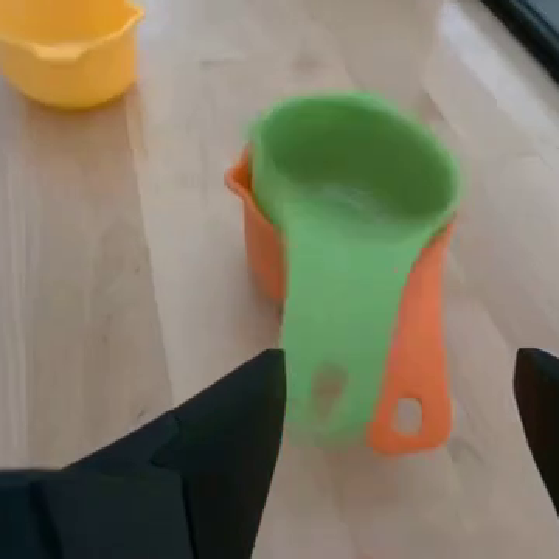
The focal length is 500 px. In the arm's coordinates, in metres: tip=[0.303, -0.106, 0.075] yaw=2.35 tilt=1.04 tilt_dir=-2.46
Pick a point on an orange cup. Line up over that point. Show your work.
Orange cup: at (402, 390)
Spot straight below the gripper: (341, 487)
Offset right in the picture: about 0.011 m
Offset up in the picture: about 0.015 m
Picture right, in the arm's axes = (cos(yaw), sin(yaw)) = (cos(2.35), sin(2.35)) = (-0.703, 0.711)
Picture up, in the arm's axes = (-sin(yaw), cos(yaw)) = (-0.711, -0.703)
Move = offset right * picture right + offset up * picture up = 0.011 * (-0.703, 0.711) + 0.015 * (-0.711, -0.703) = (-0.018, -0.003) m
Target = tip + move = (0.303, -0.106) + (-0.018, -0.003) = (0.285, -0.109) m
Length of the move = sqrt((-0.018)^2 + (-0.003)^2) = 0.018 m
Lined up before the move (within 0.02 m)? 0.018 < 0.02, so yes
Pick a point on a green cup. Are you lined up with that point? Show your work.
Green cup: at (348, 173)
Spot straight below the gripper: (341, 487)
Offset right in the picture: about -0.004 m
Offset up in the picture: about 0.122 m
Picture right, in the arm's axes = (cos(yaw), sin(yaw)) = (cos(2.35), sin(2.35)) = (-0.703, 0.711)
Picture up, in the arm's axes = (-sin(yaw), cos(yaw)) = (-0.711, -0.703)
Move = offset right * picture right + offset up * picture up = -0.004 * (-0.703, 0.711) + 0.122 * (-0.711, -0.703) = (-0.084, -0.089) m
Target = tip + move = (0.303, -0.106) + (-0.084, -0.089) = (0.219, -0.195) m
Length of the move = sqrt((-0.084)^2 + (-0.089)^2) = 0.122 m
Lined up (within 0.02 m)? 0.122 >= 0.02, so no
